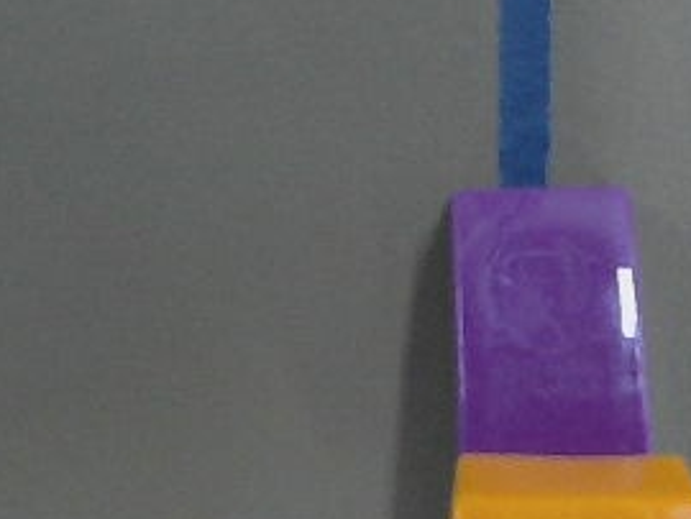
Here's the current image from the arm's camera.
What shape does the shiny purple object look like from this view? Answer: It looks roughly rectangular.
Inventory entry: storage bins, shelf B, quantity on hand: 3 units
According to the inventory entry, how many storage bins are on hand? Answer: There are 3 units on hand.
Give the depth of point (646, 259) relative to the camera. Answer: 22.1 cm
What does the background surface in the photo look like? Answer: It is a plain grey surface.
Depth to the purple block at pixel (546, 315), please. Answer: 19.4 cm
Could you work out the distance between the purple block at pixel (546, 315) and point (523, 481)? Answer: 4.6 cm
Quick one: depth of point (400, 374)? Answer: 22.7 cm
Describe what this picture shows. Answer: A glossy purple object sits against a plain grey surface, with a blue strip above it and part of an orange object below it.
